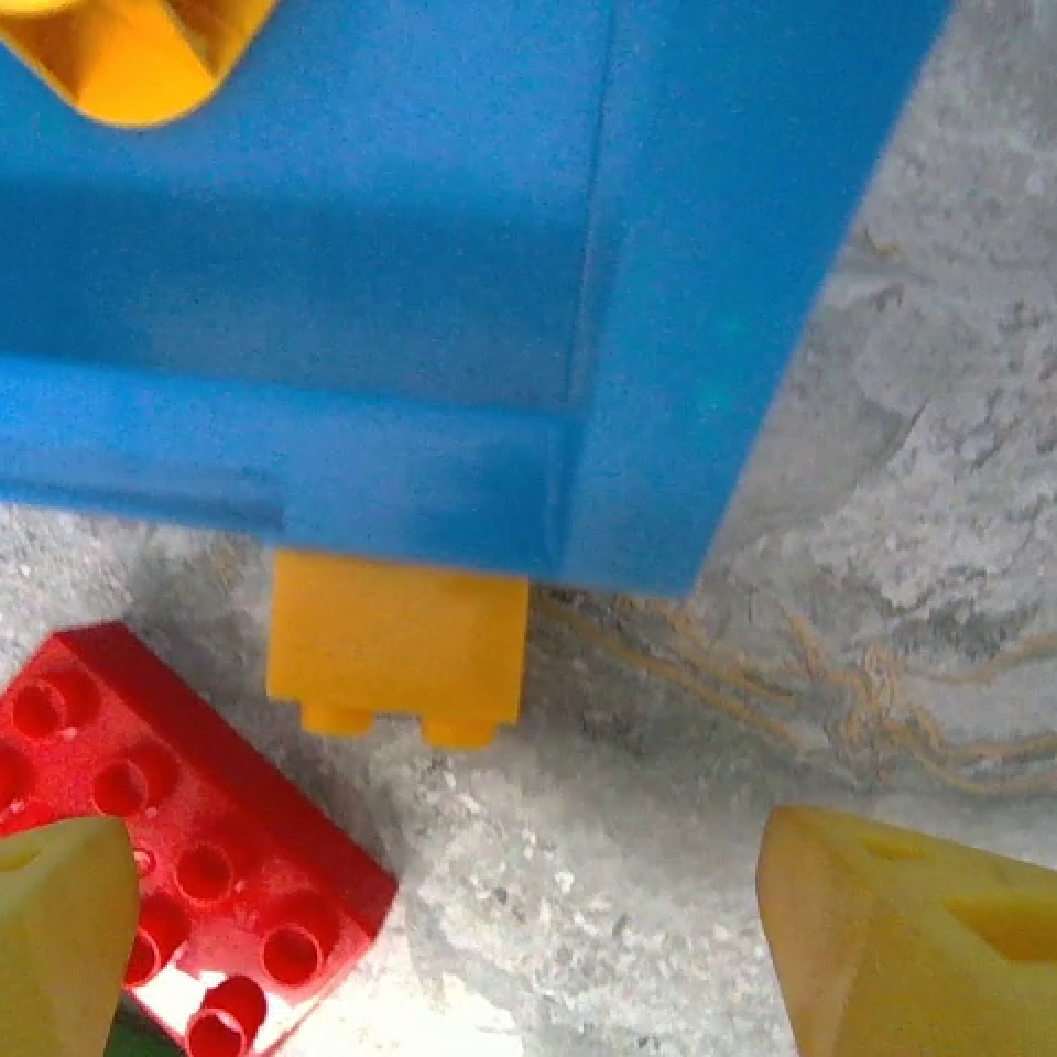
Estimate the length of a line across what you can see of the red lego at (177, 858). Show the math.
Real size ≈ 6.1 cm
Opposite edges: (3, 694), (320, 993)
Apparent size = √((320 − 3)² + (993 − 694)²) = 436 px
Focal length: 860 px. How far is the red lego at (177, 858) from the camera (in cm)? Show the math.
Distance = focal length × real size / apparent size = 860 × 6.1 / 436 = 12.0 cm
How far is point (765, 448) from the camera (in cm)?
13.0
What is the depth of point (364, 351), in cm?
13.6
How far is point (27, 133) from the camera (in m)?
0.143
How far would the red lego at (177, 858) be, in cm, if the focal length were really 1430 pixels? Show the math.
Distance = focal length × real size / apparent size = 1430 × 6.1 / 436 = 20.0 cm
